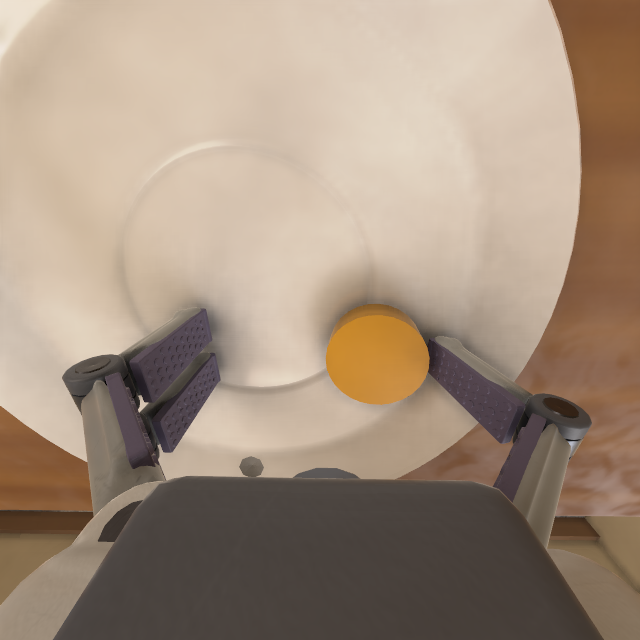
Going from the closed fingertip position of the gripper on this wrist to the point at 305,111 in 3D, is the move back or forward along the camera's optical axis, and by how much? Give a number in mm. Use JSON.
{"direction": "back", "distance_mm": 40}

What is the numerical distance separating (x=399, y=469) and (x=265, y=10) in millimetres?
203

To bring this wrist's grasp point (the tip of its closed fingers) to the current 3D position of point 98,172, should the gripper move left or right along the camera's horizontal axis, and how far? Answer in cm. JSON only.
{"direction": "left", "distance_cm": 9.4}

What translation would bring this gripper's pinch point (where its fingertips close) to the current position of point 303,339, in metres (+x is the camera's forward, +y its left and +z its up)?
(0.005, 0.012, 0.004)

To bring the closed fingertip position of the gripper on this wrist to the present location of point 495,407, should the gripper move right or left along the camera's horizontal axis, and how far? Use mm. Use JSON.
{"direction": "right", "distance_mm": 60}

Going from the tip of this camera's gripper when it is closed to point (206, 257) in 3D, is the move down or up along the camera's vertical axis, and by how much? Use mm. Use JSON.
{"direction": "up", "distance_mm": 45}

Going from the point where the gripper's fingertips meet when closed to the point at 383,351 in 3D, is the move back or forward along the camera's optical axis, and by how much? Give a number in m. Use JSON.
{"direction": "back", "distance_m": 0.017}

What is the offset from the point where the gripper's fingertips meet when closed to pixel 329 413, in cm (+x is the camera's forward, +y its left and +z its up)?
(2.0, -0.3, -4.3)

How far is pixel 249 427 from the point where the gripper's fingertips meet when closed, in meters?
0.076

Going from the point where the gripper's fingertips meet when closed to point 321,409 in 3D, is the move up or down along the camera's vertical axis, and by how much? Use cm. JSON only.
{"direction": "down", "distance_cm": 4.0}

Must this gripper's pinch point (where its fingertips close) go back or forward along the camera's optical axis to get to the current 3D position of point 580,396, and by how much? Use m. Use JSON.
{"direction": "forward", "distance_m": 0.028}

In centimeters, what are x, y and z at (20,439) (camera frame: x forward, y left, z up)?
(18.3, 22.1, -8.8)

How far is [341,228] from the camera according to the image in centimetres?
11.3

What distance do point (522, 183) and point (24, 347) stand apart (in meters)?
0.230

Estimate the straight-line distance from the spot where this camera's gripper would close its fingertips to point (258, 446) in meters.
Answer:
0.085

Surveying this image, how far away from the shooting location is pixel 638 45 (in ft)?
0.302

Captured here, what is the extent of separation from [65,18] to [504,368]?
0.680 ft

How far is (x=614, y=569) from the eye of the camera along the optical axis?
1334 mm

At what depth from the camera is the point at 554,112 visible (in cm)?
7.4

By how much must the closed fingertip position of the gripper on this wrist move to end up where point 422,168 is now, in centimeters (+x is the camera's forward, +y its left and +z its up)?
(-3.5, -3.8, 7.4)
